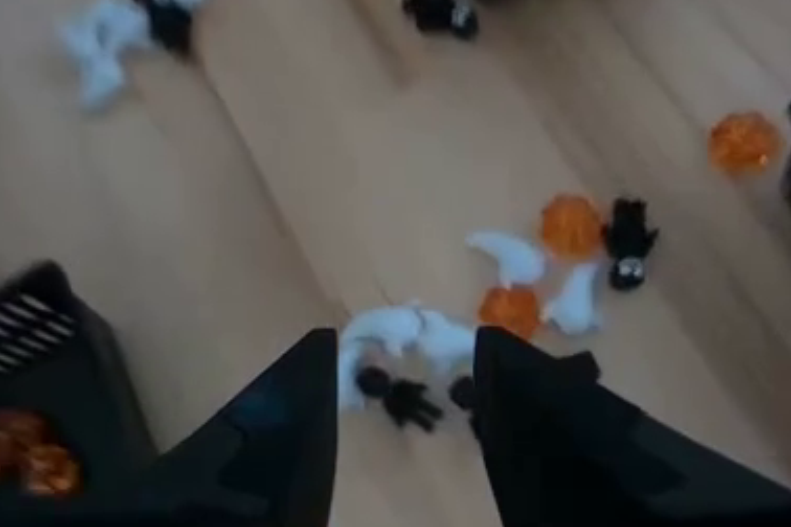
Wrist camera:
How far are the gripper fingertips from the scattered Halloween decoration near (509,281), in inches? Format: JSON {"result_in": 6.4}
